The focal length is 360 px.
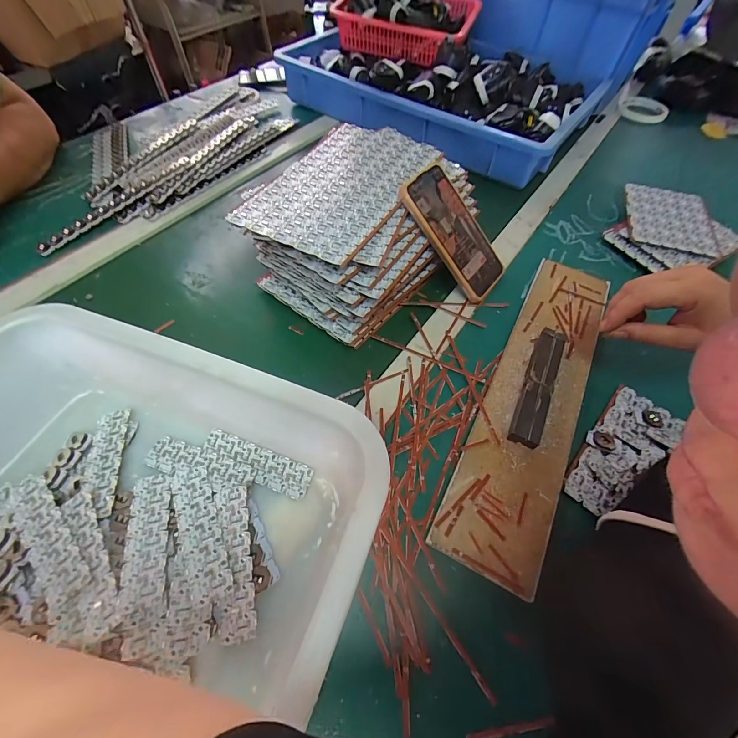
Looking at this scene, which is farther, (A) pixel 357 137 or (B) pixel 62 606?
(A) pixel 357 137

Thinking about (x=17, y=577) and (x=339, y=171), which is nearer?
(x=17, y=577)

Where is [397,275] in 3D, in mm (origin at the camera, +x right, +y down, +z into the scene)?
(32, -104, 401)

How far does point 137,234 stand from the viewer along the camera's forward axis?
0.520m

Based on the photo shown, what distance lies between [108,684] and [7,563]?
8.67 inches

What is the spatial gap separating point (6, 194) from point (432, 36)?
0.733m

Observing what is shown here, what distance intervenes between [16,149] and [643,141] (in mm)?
1114

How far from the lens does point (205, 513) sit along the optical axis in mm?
297

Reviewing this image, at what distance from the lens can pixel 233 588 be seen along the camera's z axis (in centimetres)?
26.9

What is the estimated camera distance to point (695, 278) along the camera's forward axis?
31.2 centimetres

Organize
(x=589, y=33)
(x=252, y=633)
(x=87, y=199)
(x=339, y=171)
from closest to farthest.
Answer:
1. (x=252, y=633)
2. (x=339, y=171)
3. (x=87, y=199)
4. (x=589, y=33)

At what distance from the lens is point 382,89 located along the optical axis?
0.635 meters

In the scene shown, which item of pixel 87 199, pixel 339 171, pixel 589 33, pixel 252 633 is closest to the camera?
pixel 252 633

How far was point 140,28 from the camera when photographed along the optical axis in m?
1.429

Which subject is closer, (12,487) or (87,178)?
(12,487)

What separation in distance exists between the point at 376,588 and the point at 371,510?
9.8 centimetres

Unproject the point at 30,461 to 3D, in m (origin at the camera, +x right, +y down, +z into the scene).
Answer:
(-0.313, 0.086, 0.334)

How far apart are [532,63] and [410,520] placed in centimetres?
92.9

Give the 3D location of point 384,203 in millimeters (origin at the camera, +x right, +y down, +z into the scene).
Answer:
(18, -190, 416)

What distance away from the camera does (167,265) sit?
1.615 feet

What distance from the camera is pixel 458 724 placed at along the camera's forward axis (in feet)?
0.808

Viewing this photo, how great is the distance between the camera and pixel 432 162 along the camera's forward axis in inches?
18.61

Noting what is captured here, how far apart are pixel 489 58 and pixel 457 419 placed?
0.808 m
